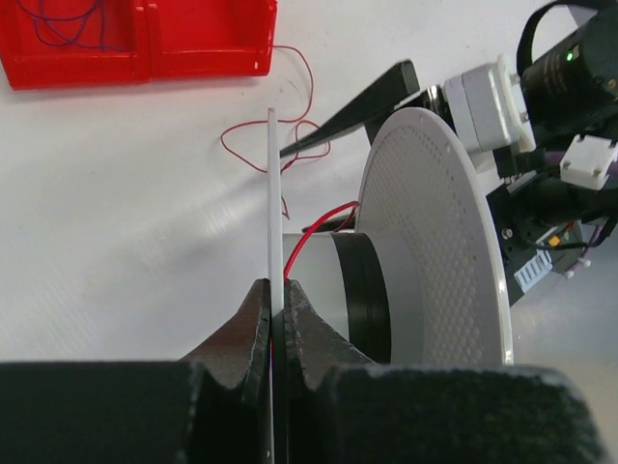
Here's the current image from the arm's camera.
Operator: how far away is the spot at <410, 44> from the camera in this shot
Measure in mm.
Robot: Approximately 548 millimetres.
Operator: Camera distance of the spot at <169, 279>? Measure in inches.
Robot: Approximately 15.9 inches.
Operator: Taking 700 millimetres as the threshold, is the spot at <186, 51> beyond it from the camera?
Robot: Nope.
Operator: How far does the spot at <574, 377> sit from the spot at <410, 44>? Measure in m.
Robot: Approximately 0.489 metres.
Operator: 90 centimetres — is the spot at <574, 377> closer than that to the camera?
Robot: Yep.
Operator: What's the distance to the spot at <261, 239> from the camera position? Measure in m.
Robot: Approximately 0.443 metres.
